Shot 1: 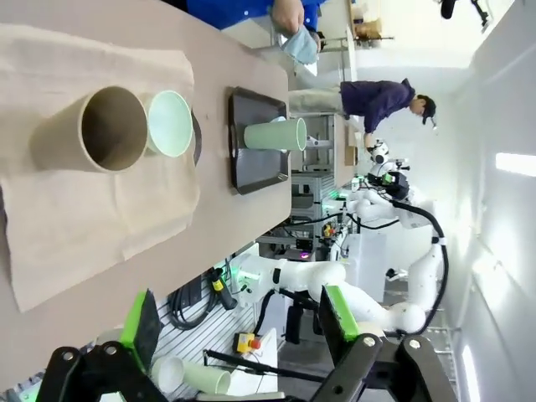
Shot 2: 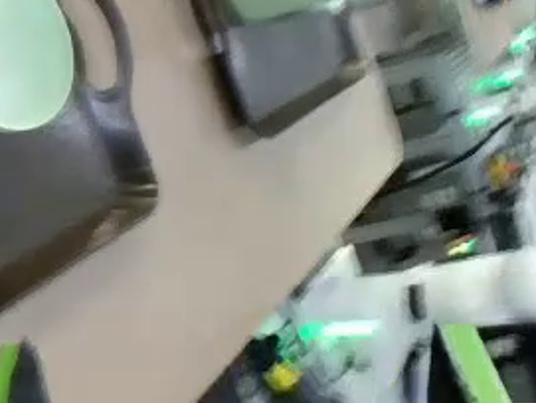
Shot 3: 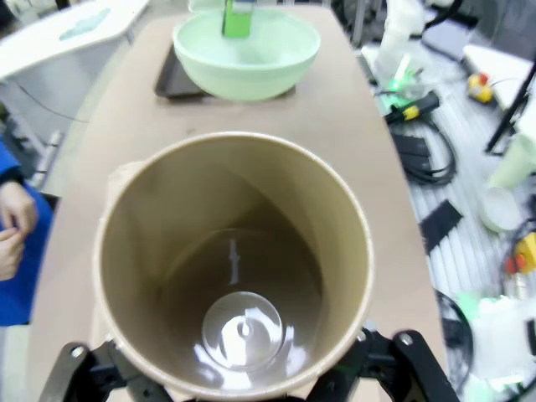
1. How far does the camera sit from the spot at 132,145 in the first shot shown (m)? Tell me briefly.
That's 0.30 m.
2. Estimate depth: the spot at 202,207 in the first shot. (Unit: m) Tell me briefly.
Maybe 0.68 m.
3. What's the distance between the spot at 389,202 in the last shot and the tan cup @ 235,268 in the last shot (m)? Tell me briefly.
My estimate is 0.35 m.
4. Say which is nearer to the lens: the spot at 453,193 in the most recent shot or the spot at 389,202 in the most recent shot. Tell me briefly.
That's the spot at 389,202 in the most recent shot.
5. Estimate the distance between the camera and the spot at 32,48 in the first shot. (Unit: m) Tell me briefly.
Somewhere near 0.27 m.
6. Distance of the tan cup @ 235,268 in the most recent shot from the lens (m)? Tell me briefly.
It's roughly 0.16 m from the lens.
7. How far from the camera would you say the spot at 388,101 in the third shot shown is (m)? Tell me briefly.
0.77 m or so.
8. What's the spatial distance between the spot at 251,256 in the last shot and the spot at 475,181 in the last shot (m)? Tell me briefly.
Estimated: 0.71 m.
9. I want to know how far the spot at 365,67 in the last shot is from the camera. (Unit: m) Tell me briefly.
About 0.84 m.
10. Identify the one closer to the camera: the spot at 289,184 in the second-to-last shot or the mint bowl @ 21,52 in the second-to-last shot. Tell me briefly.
Going with the mint bowl @ 21,52 in the second-to-last shot.
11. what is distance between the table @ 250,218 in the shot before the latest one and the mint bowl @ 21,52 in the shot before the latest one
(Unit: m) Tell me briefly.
The distance is about 0.34 m.
